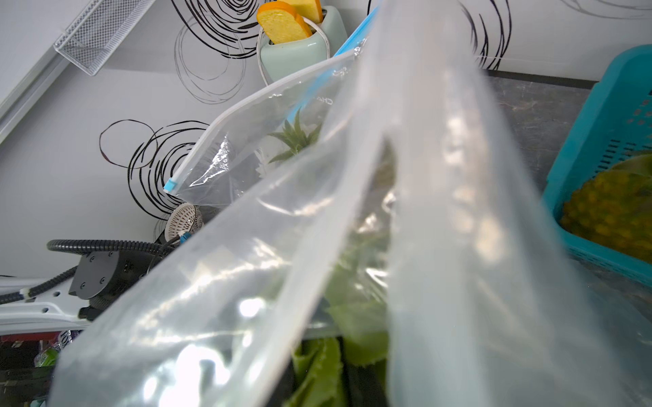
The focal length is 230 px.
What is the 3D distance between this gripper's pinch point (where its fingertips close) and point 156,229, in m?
0.797

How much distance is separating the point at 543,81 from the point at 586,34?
0.243 feet

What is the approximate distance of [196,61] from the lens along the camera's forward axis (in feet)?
1.994

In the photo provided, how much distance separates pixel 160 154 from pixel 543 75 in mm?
899

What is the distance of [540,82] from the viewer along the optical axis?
1.387 feet

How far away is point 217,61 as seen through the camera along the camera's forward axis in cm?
64.3

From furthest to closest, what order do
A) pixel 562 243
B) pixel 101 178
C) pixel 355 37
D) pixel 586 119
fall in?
pixel 101 178 → pixel 586 119 → pixel 562 243 → pixel 355 37

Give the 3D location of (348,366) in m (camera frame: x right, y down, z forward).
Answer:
(0.009, 0.044, 0.066)

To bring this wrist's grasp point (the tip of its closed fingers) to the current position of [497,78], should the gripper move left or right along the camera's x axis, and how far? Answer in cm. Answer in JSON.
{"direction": "right", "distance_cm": 35.2}

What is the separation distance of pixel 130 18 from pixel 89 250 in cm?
43.8

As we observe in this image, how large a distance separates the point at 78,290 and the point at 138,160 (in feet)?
1.523

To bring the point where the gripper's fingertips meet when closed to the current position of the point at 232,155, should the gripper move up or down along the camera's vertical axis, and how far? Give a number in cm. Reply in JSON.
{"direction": "up", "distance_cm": 10.4}

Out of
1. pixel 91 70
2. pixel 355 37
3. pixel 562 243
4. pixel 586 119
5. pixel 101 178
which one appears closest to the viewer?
pixel 355 37

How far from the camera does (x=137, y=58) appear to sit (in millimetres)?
526

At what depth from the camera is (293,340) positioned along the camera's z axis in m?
0.076

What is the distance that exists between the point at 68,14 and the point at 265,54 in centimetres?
36.9

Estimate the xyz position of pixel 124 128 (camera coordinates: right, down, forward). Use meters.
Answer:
(-0.480, -0.171, 0.560)

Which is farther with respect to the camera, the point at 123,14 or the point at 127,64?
the point at 127,64

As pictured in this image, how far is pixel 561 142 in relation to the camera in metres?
0.364

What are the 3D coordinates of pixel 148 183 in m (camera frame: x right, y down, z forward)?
(-0.484, -0.051, 0.644)

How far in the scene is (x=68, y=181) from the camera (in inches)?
20.78

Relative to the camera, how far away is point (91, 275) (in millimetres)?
249

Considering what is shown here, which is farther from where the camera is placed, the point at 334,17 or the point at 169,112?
the point at 169,112

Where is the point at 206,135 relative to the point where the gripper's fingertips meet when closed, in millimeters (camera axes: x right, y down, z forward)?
(-122, -118, 150)

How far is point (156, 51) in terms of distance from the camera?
0.545 meters

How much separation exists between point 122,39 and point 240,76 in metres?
0.310

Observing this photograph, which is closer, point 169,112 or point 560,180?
point 560,180
